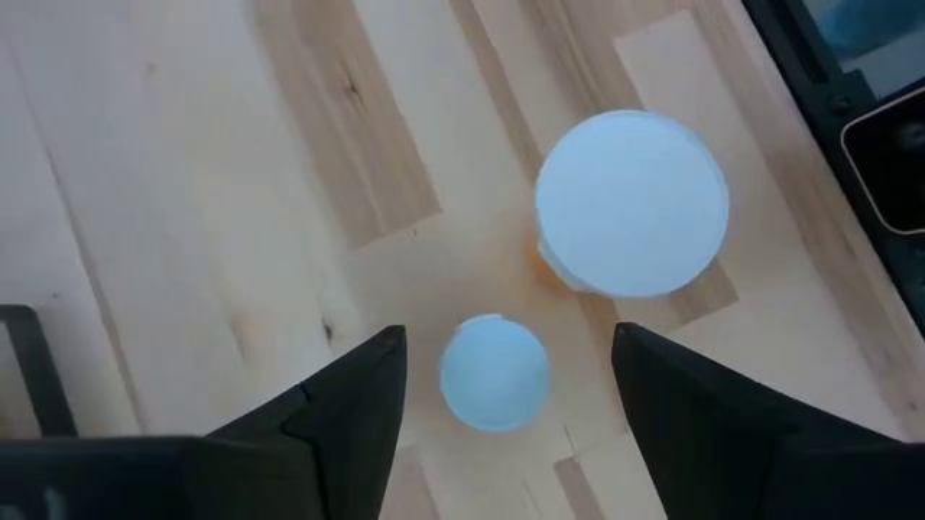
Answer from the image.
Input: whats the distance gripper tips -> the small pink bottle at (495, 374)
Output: 0.8 cm
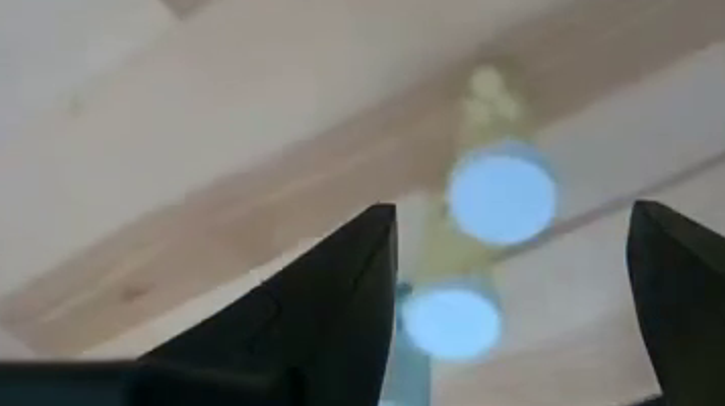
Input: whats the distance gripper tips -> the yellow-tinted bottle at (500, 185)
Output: 5.7 cm
